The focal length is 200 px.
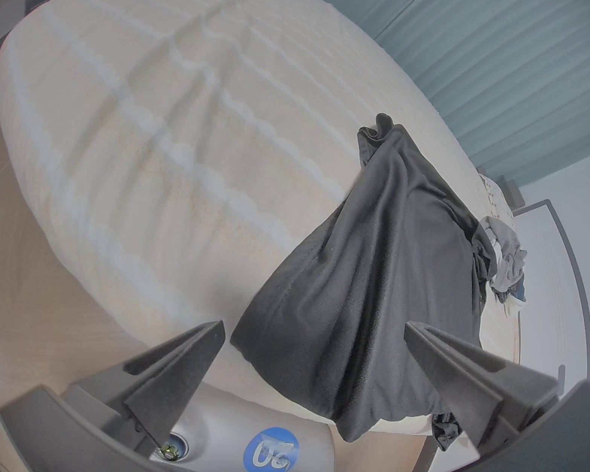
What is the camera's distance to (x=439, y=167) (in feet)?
1.333

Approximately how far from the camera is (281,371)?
0.362ft

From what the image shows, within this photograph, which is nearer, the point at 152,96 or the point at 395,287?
the point at 152,96

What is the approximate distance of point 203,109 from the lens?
0.450 feet

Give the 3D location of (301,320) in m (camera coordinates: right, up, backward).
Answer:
(0.004, -0.056, -0.125)

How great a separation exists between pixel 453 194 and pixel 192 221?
0.445m

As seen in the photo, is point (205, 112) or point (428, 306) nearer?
point (205, 112)

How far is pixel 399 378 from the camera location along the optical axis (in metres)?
0.150

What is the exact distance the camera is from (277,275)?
12.9cm

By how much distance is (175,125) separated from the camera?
12.2 cm

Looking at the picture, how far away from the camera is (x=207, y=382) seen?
3.95 inches

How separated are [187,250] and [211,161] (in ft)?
0.219

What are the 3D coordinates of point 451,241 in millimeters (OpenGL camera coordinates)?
(287, -11, -295)

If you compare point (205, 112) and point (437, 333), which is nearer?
point (437, 333)

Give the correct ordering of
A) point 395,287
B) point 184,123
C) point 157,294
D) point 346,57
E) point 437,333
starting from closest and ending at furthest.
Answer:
point 437,333 → point 157,294 → point 184,123 → point 395,287 → point 346,57

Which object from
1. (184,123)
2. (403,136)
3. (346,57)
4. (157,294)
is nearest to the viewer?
(157,294)

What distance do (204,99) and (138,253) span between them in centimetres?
13.2

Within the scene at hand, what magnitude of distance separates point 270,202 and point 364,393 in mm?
170

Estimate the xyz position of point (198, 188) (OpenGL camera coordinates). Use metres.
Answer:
(-0.065, 0.031, -0.123)

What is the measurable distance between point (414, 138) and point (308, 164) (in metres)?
0.353

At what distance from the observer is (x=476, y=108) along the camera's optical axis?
88.6cm

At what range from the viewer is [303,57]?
0.804 ft

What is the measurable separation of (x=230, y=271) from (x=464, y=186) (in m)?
0.775
